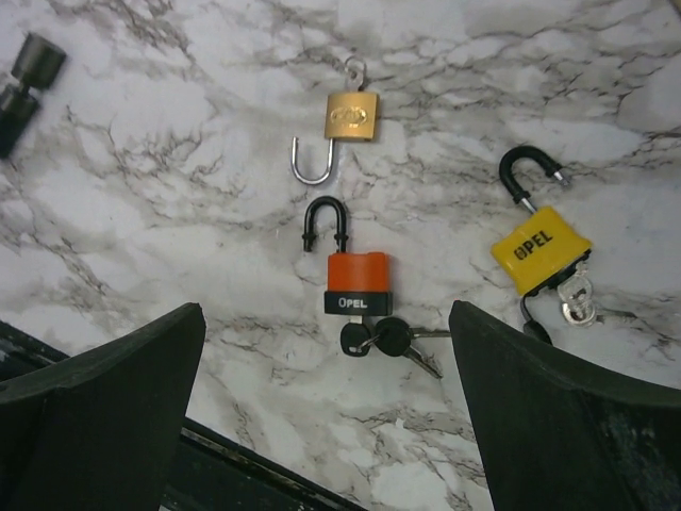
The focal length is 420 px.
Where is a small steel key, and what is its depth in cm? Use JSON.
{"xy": [396, 334], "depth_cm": 28.3}
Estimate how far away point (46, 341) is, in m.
0.394
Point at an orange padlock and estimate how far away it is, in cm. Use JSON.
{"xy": [358, 287], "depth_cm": 27.8}
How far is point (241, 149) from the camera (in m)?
0.325
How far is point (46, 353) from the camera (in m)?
0.395
